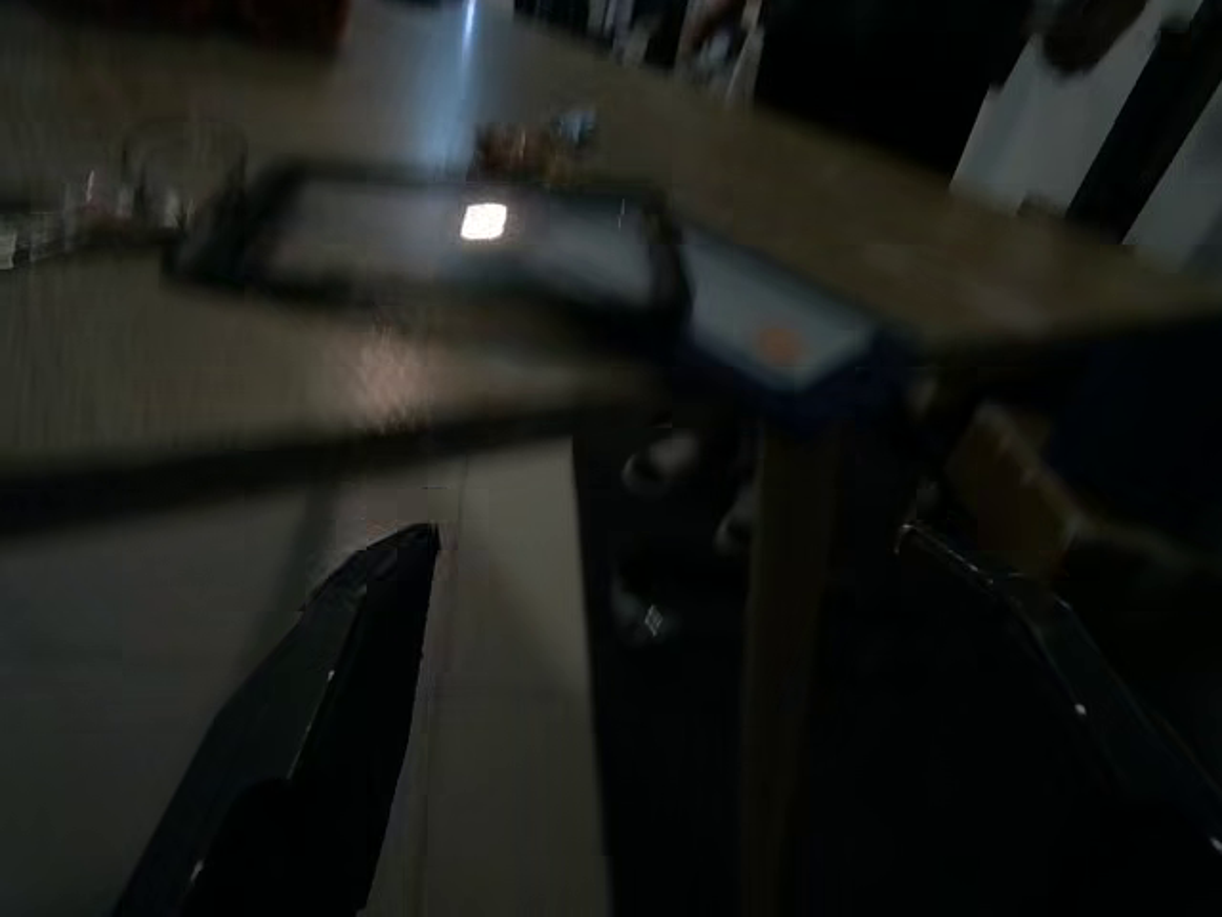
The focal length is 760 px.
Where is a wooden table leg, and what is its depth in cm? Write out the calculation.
Position in the image: (787, 600)
Endpoints: (743, 669), (812, 675)
Size in pixels = sqrt((812 - 743)^2 + (675 - 669)^2) = 69 px
Real size ≈ 5.1 cm
Depth = focal length * real size / size in pixels = 760 * 5.1 / 69 = 56.2 cm
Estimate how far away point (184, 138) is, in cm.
25.4
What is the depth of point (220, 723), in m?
0.075
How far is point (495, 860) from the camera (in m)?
0.854
